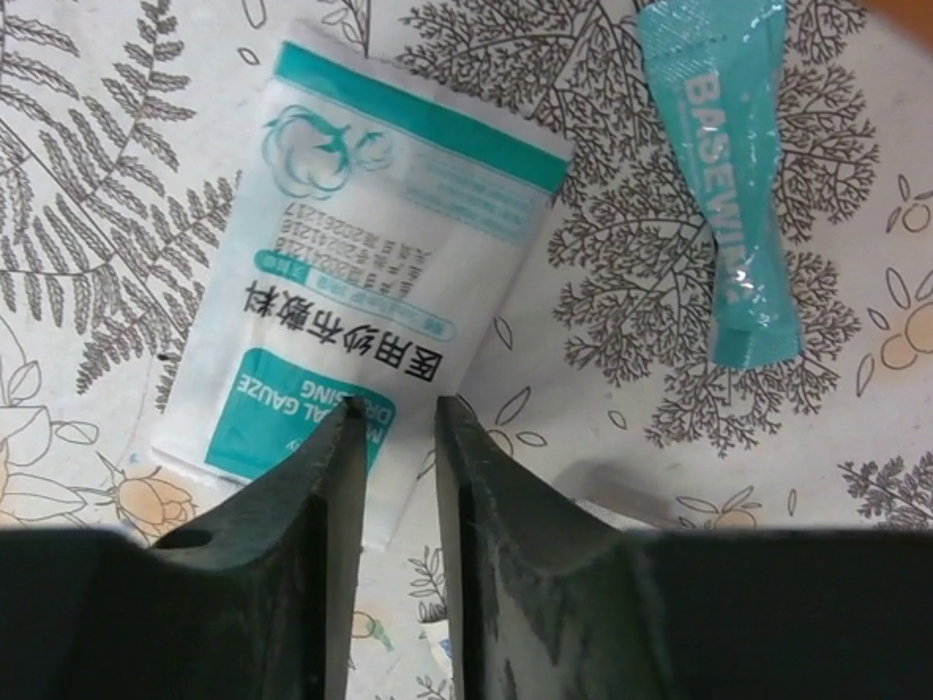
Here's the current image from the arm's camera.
Prompt: Moving from the gauze packet near column 360, row 275 to the teal sachet near column 730, row 161, does the horizontal pixel coordinate increase?
Response: yes

Prompt: Which way could the gauze packet near column 360, row 275 slide in the image and risk hitting the teal sachet near column 730, row 161, right or left?
Response: right

